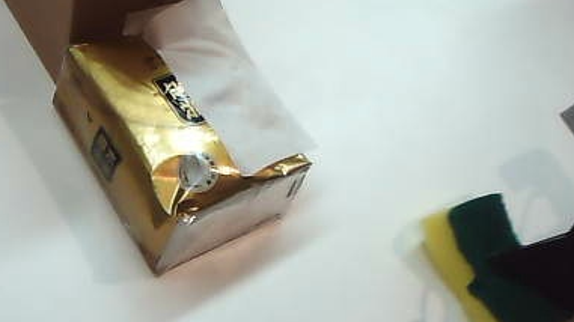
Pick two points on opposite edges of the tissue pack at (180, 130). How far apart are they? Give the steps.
Physical size ~ 14.0 cm
Opposite edges: (126, 36), (240, 234)
Apparent size = sqrt((240 - 126)**2 + (234 - 36)**2) = 228 px
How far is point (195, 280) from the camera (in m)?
0.395
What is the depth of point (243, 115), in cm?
41.3
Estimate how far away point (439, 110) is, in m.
0.570
